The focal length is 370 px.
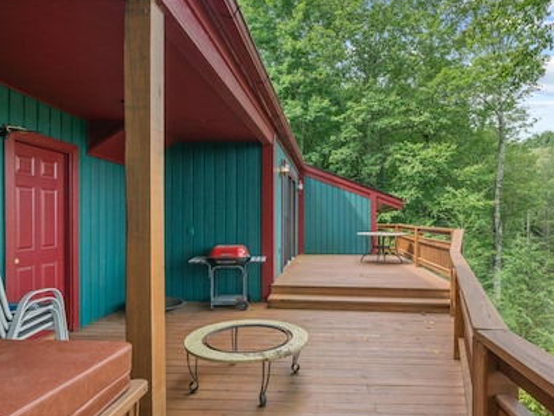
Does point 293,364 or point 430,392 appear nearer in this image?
point 430,392

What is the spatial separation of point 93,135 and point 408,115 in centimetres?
1066

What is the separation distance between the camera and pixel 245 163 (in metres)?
5.68

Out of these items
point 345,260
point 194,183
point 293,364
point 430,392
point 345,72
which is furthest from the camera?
point 345,72

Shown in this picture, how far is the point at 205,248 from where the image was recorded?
19.0ft

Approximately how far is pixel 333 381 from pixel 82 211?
3517mm

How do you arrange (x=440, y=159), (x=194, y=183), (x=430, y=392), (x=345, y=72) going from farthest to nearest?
(x=345, y=72) → (x=440, y=159) → (x=194, y=183) → (x=430, y=392)

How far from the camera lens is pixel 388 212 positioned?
39.9ft

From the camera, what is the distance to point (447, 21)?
13057 mm

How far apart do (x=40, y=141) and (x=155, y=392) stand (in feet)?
10.2

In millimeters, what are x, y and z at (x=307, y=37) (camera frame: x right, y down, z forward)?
(1233, -6028, 13729)

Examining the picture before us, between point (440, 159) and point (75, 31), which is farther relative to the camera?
point (440, 159)

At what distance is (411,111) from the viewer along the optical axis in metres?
13.0

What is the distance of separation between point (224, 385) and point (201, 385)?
0.55ft

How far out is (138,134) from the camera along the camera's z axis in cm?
203

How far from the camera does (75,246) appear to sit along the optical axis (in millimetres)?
4579

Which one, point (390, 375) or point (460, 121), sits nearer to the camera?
point (390, 375)

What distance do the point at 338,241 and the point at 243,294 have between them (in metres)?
5.08

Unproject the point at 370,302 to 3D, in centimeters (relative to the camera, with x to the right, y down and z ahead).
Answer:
(129, 130, 483)

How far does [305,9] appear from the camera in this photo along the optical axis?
551 inches

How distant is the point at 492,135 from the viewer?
13.7 m

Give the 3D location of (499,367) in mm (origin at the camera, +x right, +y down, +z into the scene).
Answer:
(845, 607, 1247)

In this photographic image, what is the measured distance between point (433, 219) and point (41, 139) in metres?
12.2
